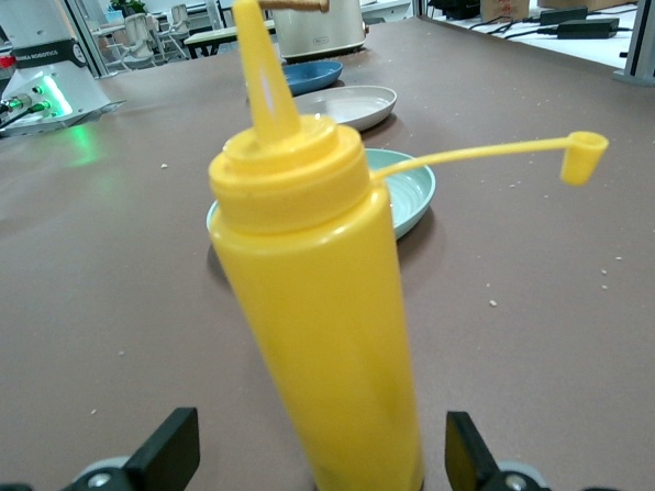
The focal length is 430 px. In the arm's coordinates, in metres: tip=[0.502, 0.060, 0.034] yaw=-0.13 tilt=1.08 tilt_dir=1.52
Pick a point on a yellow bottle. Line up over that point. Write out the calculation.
Yellow bottle: pixel (324, 330)
Where the gripper would land: (326, 420)
Offset right in the image ≈ 0.014 m
Offset up in the image ≈ -0.021 m, after correcting for the viewing angle (in raw pixels, the point is above the landing spot)
Image right, in the arm's axes = (cos(yaw), sin(yaw)) = (cos(-0.13), sin(-0.13)) = (0.992, -0.130)
Image up, in the arm's axes = (-sin(yaw), cos(yaw)) = (0.130, 0.992)
Move = offset right · image right + offset up · image up = 0.014 · (0.992, -0.130) + (-0.021) · (0.130, 0.992) = (0.011, -0.023) m
New position = tip + move = (0.502, 0.060) + (0.011, -0.023) = (0.513, 0.037) m
Length of the move = √(0.011² + (-0.023)²) = 0.025 m
Lined up before moving (within 0.02 m)? 0.025 ≥ 0.02, so no
